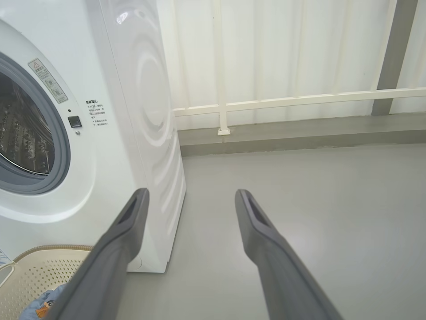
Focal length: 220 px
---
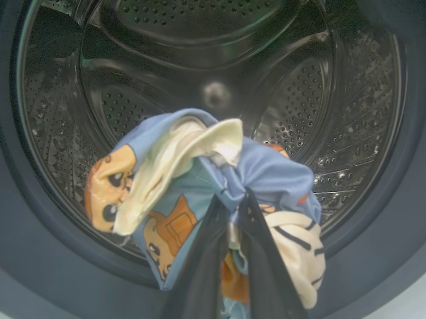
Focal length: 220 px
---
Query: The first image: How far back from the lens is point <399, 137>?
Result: That's 1.19 m.
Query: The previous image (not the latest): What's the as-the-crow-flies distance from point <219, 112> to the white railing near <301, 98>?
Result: Around 0.45 m, point to point.
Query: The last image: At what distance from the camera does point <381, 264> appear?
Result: The depth is 0.15 m.
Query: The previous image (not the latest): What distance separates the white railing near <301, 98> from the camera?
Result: Roughly 1.27 m.
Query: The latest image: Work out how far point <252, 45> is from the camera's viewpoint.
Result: 0.41 m.
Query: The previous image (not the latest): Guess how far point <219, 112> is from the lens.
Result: It's about 1.31 m away.
